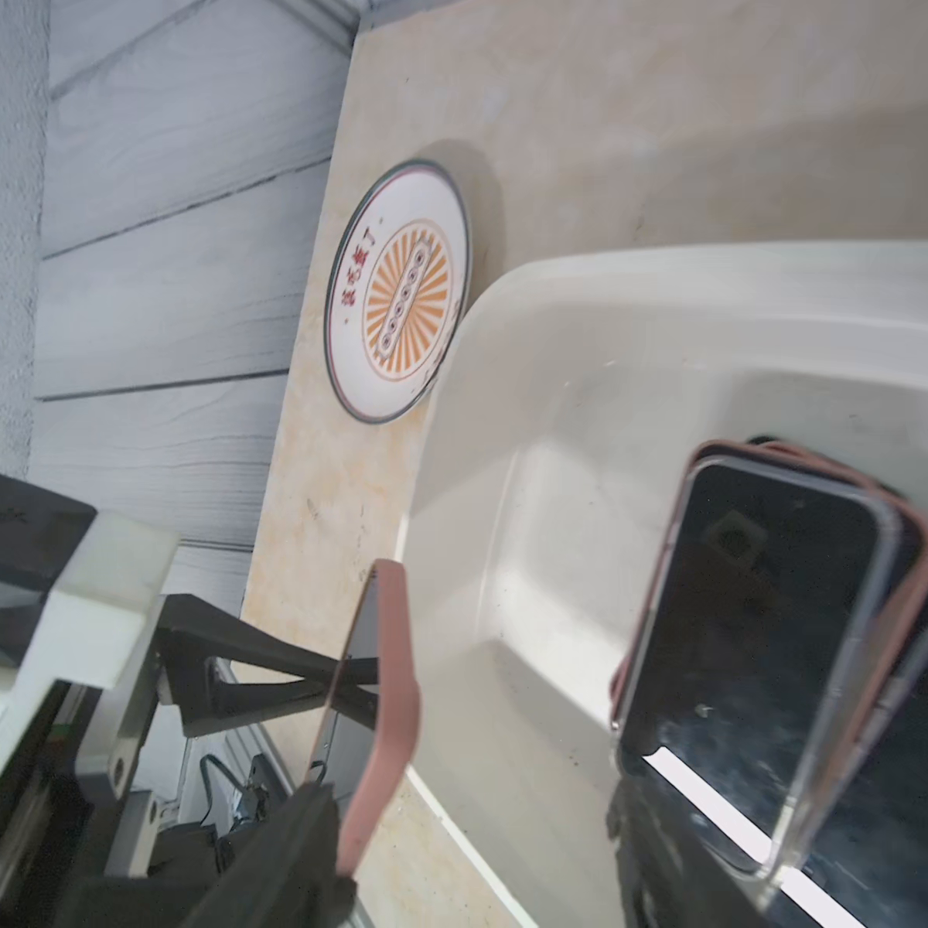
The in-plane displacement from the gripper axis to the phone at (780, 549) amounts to 11.7 cm to the right and 2.2 cm down.
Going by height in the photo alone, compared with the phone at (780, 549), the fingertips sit lower.
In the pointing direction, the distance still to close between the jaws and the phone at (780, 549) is 11.0 cm.
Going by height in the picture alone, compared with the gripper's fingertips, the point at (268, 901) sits lower.
